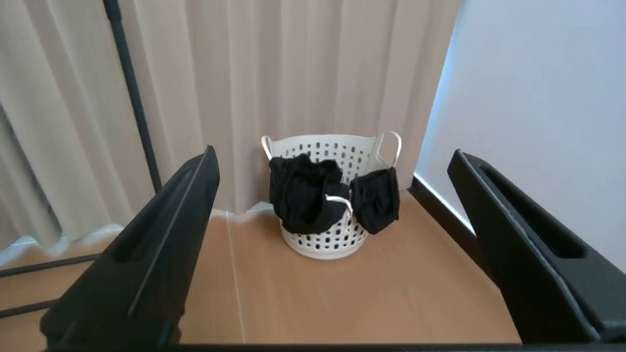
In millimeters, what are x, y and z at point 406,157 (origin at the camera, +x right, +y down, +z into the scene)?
(417, -81, 1382)

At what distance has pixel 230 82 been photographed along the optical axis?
3.220ft

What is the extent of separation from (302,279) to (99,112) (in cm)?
80.7

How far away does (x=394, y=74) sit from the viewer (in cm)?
115.2

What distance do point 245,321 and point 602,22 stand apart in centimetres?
116.3

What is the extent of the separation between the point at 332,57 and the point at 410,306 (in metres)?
0.846

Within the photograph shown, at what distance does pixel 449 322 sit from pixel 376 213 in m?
0.398

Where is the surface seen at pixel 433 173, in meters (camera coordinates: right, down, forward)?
(0.519, -0.013, 1.335)

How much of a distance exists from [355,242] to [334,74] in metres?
0.589

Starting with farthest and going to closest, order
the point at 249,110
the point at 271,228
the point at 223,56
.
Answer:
1. the point at 271,228
2. the point at 249,110
3. the point at 223,56

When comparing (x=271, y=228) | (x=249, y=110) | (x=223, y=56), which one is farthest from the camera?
(x=271, y=228)

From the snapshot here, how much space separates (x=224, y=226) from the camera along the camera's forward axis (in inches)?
49.19

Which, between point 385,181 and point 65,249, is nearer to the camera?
point 385,181

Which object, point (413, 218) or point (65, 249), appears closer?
point (65, 249)

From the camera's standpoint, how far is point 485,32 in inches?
39.66

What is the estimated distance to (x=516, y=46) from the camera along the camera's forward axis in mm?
912

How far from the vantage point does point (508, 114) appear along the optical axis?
96.5 centimetres

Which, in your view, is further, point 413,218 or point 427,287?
point 413,218

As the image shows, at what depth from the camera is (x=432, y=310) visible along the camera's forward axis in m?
0.977

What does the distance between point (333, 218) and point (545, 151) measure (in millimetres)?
617

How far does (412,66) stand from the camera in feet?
3.817

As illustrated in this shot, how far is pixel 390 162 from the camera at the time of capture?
1144 mm

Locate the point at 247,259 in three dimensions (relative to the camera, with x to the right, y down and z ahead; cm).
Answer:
(-22.1, 29.2, 111.2)
